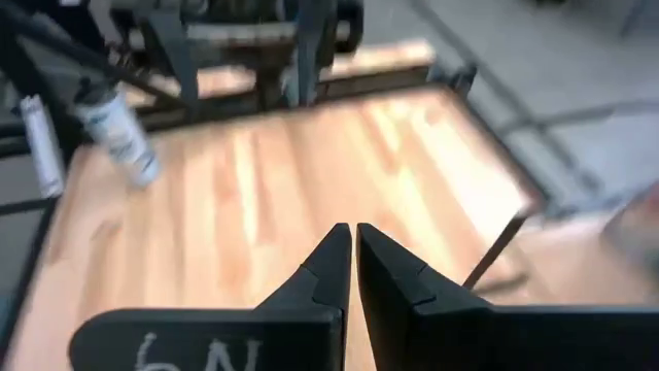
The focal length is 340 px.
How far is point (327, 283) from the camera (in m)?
0.066
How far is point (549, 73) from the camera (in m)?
2.214
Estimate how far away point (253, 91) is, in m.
0.666
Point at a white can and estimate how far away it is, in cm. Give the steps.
Pixel: (106, 114)
Edges: (87, 84), (150, 181)
Size in pixels = sqrt((150 - 87)**2 + (181 - 84)**2) = 116 px
Real size ~ 16.1 cm
Depth = focal length * real size / size in pixels = 340 * 16.1 / 116 = 47.2 cm
